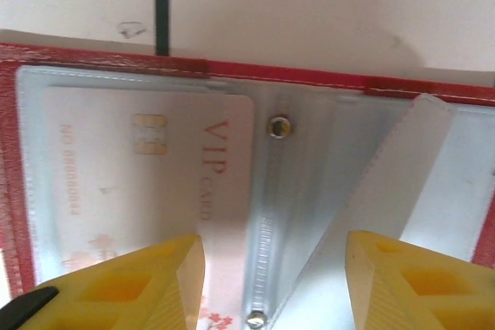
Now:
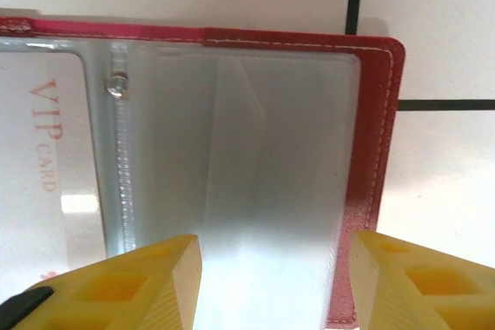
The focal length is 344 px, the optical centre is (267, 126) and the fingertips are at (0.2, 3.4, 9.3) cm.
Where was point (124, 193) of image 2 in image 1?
[265, 224]
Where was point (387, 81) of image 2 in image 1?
out of view
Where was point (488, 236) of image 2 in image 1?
out of view
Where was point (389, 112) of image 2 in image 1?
out of view
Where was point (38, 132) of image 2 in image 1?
[204, 166]
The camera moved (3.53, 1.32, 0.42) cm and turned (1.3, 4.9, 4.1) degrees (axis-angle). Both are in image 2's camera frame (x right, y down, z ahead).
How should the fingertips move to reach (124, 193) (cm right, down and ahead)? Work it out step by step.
Match in image 1: (265, 224)
Lens distortion: small
Without the rotation = (265, 224) rotated by (-1.3, -4.9, -4.1) degrees = (243, 234)
Shift in x = 243 - 124 = 119 px
Pixels from centre = 243 - 267 = -24 px
Depth = (focal length × move right - pixels from centre × move ahead) / shift = (344 × 3.53 - (-24) × 0.42) / 119 = (1214.32 - (-10.08)) / 119 = 1224.4 / 119 = 10.3 cm
Right of the camera = (x - centre x) × depth / focal length = (124 - 267) × 10.3 / 344 = -4.3 cm
Down from the camera = (y - centre y) × depth / focal length = (193 - 126) × 10.3 / 344 = 2.0 cm
Offset = (right, down, depth) - fingertips = (-4.3, 2.0, 10.3) - (0.2, 3.4, 9.3) = (-4.5, -1.4, 1.0) cm
Is that point where the fingertips would close? no
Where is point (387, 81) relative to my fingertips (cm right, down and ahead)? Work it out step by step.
Match in image 1: out of view, so can't triangulate
Depth ≈ 10.1 cm
Right of the camera = (x - centre x) × depth / focal length = (387 - 267) × 10.1 / 344 = 3.5 cm
Down from the camera = (y - centre y) × depth / focal length = (81 - 126) × 10.1 / 344 = -1.3 cm
Offset = (right, down, depth) - fingertips = (3.5, -1.3, 10.1) - (0.2, 3.4, 9.3) = (3.3, -4.7, 0.8) cm
Is that point where the fingertips would close? no
